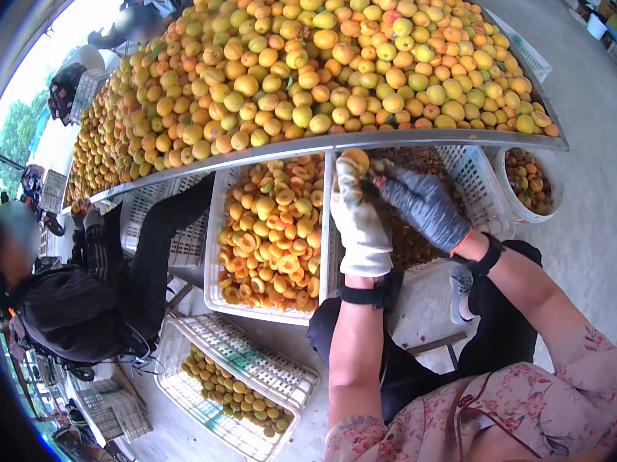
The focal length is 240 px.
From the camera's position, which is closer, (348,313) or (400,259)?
(348,313)

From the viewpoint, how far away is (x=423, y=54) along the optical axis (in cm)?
33.1

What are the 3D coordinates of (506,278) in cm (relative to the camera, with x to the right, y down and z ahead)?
(25.3, 6.6, 22.2)

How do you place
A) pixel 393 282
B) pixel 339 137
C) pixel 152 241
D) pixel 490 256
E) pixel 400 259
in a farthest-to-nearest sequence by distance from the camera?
pixel 400 259 → pixel 152 241 → pixel 339 137 → pixel 393 282 → pixel 490 256

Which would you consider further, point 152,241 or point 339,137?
point 152,241

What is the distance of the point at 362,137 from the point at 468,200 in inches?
19.12

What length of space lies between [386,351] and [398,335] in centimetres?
42.1

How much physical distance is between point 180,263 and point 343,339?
773 mm

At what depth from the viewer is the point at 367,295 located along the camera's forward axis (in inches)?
11.05

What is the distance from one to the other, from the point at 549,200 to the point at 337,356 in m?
0.705

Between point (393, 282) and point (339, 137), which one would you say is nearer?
point (393, 282)

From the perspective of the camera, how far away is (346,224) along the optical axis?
0.909 ft

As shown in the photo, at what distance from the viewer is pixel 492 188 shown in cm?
46.1

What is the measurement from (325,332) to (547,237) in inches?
34.87

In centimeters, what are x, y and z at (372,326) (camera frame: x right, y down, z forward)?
(8.1, 12.7, 28.4)

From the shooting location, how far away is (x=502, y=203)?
437mm

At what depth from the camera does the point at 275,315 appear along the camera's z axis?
1.817ft

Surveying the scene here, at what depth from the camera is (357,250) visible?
0.273m

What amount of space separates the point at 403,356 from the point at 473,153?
0.527 metres

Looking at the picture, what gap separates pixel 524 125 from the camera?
0.280 meters

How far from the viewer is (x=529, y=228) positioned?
22.80 inches

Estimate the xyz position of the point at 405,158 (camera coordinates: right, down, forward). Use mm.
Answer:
(340, -258, 762)

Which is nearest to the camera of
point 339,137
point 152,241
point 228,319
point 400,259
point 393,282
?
point 393,282
